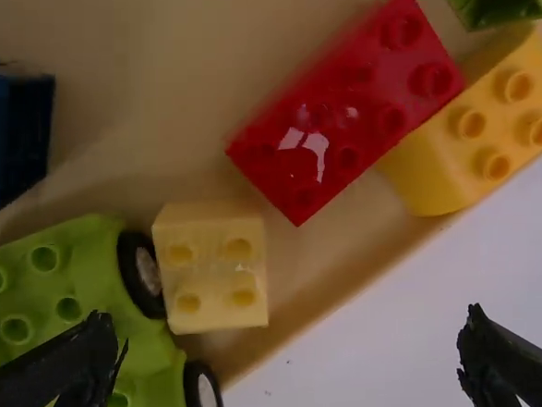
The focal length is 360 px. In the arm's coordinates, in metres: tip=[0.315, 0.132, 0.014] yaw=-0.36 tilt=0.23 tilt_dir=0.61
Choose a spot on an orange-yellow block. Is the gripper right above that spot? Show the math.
Orange-yellow block: pixel (484, 128)
Going straight down, the gripper lands at: (271, 266)
Offset right in the image ~ 0.061 m
Offset up in the image ~ 0.052 m
Image right, in the arm's axes = (cos(yaw), sin(yaw)) = (cos(-0.36), sin(-0.36)) = (0.936, -0.352)
Image up, in the arm's axes = (-sin(yaw), cos(yaw)) = (0.352, 0.936)
Move = offset right * image right + offset up * image up = 0.061 * (0.936, -0.352) + 0.052 * (0.352, 0.936) = (0.075, 0.027) m
Goal = tip + move = (0.315, 0.132) + (0.075, 0.027) = (0.390, 0.159) m
Length of the move = sqrt(0.075**2 + 0.027**2) = 0.080 m
Lined up (within 0.02 m)? 0.080 >= 0.02, so no
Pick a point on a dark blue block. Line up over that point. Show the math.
Dark blue block: pixel (17, 131)
Going straight down, the gripper lands at: (271, 266)
Offset right in the image ~ -0.066 m
Offset up in the image ~ 0.053 m
Image right, in the arm's axes = (cos(yaw), sin(yaw)) = (cos(-0.36), sin(-0.36)) = (0.936, -0.352)
Image up, in the arm's axes = (-sin(yaw), cos(yaw)) = (0.352, 0.936)
Move = offset right * image right + offset up * image up = -0.066 * (0.936, -0.352) + 0.053 * (0.352, 0.936) = (-0.043, 0.073) m
Goal = tip + move = (0.315, 0.132) + (-0.043, 0.073) = (0.272, 0.205) m
Length of the move = sqrt((-0.043)**2 + 0.073**2) = 0.085 m
Lined up before moving (within 0.02 m)? 0.085 >= 0.02, so no
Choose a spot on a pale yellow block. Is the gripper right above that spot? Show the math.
Pale yellow block: pixel (211, 267)
Going straight down, the gripper lands at: (271, 266)
Offset right in the image ~ -0.020 m
Offset up in the image ~ 0.011 m
Image right, in the arm's axes = (cos(yaw), sin(yaw)) = (cos(-0.36), sin(-0.36)) = (0.936, -0.352)
Image up, in the arm's axes = (-sin(yaw), cos(yaw)) = (0.352, 0.936)
Move = offset right * image right + offset up * image up = -0.020 * (0.936, -0.352) + 0.011 * (0.352, 0.936) = (-0.015, 0.017) m
Goal = tip + move = (0.315, 0.132) + (-0.015, 0.017) = (0.300, 0.149) m
Length of the move = sqrt((-0.015)**2 + 0.017**2) = 0.023 m
Lined up (within 0.02 m)? 0.023 >= 0.02, so no
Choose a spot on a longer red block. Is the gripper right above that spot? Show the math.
Longer red block: pixel (345, 108)
Going straight down, the gripper lands at: (271, 266)
Offset right in the image ~ 0.020 m
Offset up in the image ~ 0.058 m
Image right, in the arm's axes = (cos(yaw), sin(yaw)) = (cos(-0.36), sin(-0.36)) = (0.936, -0.352)
Image up, in the arm's axes = (-sin(yaw), cos(yaw)) = (0.352, 0.936)
Move = offset right * image right + offset up * image up = 0.020 * (0.936, -0.352) + 0.058 * (0.352, 0.936) = (0.039, 0.047) m
Goal = tip + move = (0.315, 0.132) + (0.039, 0.047) = (0.354, 0.179) m
Length of the move = sqrt(0.039**2 + 0.047**2) = 0.061 m
Lined up (within 0.02 m)? 0.061 >= 0.02, so no
